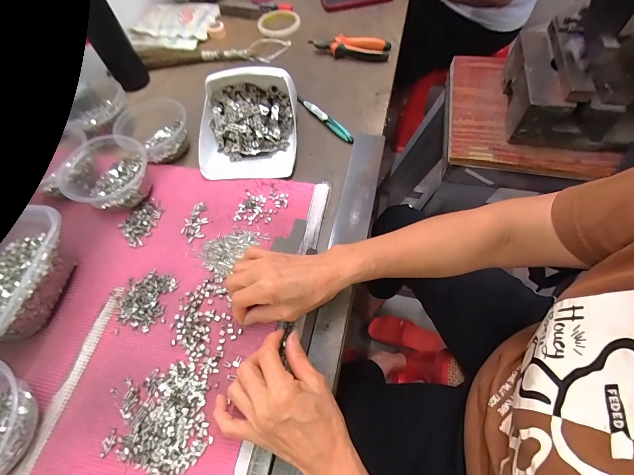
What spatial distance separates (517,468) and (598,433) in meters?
0.080

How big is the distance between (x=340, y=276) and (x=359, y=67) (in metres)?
0.485

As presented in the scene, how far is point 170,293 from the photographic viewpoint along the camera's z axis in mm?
396

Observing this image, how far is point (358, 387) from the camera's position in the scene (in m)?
0.562

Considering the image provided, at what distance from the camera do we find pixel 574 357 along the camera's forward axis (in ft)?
0.851

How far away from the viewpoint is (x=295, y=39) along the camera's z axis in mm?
686

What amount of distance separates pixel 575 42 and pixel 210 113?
61.4 cm

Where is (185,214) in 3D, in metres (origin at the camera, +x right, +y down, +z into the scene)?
(-0.193, -0.034, 0.455)

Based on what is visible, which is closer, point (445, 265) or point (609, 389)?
point (609, 389)

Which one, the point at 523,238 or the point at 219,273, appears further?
the point at 219,273

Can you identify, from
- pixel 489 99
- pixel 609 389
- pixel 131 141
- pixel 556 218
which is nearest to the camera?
pixel 609 389

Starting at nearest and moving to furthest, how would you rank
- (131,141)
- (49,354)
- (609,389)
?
(609,389) < (49,354) < (131,141)

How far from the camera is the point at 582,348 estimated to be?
0.841 feet

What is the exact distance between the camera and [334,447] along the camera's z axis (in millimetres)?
267

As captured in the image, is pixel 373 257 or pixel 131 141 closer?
pixel 373 257

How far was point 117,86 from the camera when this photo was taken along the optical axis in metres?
0.539

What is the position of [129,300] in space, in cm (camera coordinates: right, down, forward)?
(-23.6, 8.0, 39.1)

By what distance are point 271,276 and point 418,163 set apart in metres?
0.773

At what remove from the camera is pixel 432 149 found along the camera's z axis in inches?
34.87

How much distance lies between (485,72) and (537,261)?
48.8 cm

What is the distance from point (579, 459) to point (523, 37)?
2.035 feet

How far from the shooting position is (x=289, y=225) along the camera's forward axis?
437 millimetres

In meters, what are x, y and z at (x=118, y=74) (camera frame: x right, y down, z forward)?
(-0.387, -0.317, 0.606)
